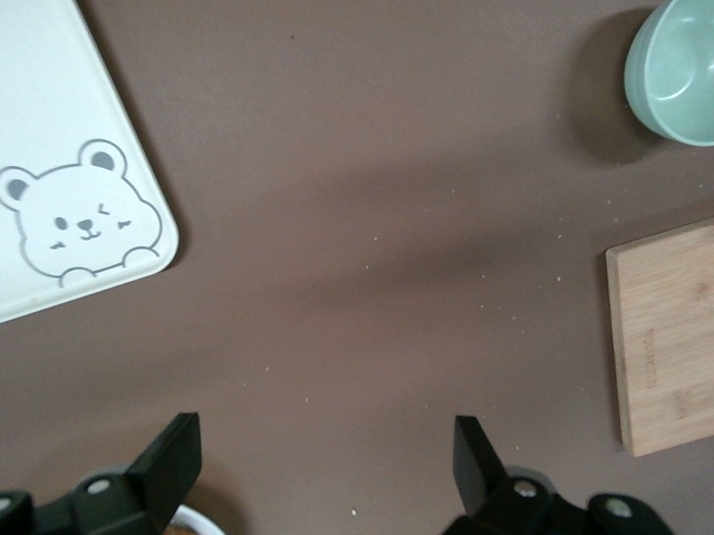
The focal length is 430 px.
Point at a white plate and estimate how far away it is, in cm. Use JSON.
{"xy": [87, 227], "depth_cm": 34.8}
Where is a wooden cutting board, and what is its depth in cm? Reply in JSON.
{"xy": [661, 275], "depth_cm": 39.5}
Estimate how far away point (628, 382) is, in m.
0.43
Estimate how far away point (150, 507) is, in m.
0.11
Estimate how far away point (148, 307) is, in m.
0.38
